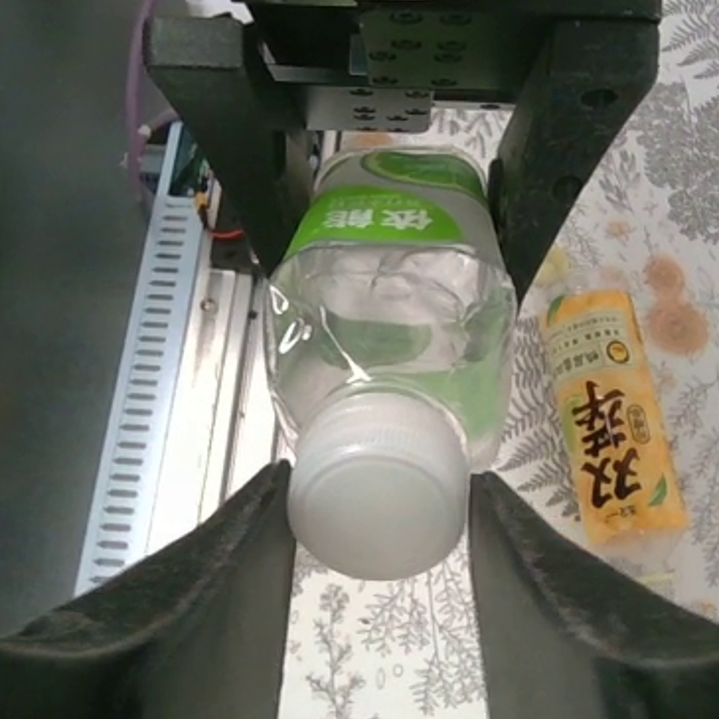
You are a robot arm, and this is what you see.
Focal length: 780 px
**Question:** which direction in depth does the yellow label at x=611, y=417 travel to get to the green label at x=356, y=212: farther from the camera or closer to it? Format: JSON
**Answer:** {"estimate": "closer"}

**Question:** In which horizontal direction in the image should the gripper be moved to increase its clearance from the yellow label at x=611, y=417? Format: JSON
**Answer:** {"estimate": "left"}

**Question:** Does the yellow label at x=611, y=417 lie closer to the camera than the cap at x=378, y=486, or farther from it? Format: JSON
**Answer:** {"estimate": "farther"}

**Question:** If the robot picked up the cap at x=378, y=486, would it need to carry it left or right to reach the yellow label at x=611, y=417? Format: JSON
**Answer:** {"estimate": "right"}

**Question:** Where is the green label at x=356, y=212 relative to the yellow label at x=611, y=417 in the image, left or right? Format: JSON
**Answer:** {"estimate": "left"}

